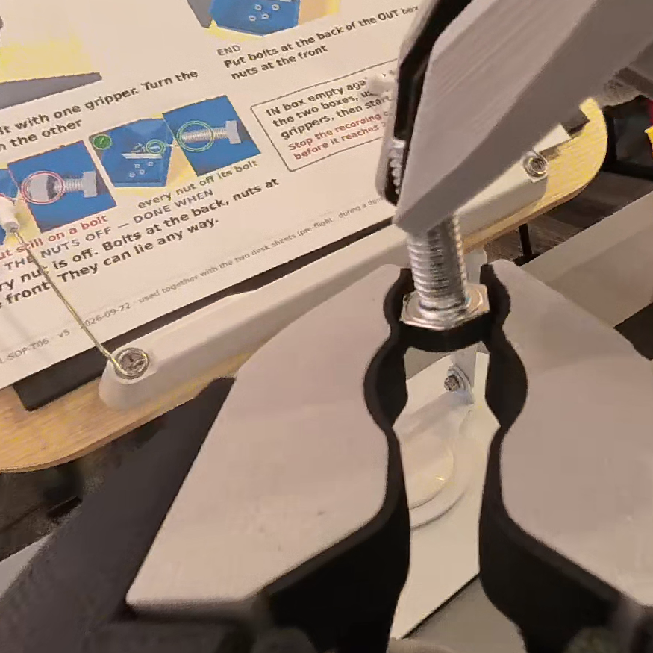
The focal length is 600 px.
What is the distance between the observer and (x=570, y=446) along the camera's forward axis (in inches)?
3.00

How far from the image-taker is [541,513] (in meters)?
0.068

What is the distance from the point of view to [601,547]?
64mm

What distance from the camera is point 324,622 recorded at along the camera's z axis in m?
0.071

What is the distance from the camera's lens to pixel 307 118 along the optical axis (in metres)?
0.291

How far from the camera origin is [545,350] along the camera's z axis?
0.094m

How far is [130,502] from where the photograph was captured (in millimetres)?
80

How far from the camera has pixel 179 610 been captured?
0.067 m

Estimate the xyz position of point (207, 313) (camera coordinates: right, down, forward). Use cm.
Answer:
(-4.0, -0.5, 23.7)

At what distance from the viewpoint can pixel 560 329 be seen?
98 millimetres
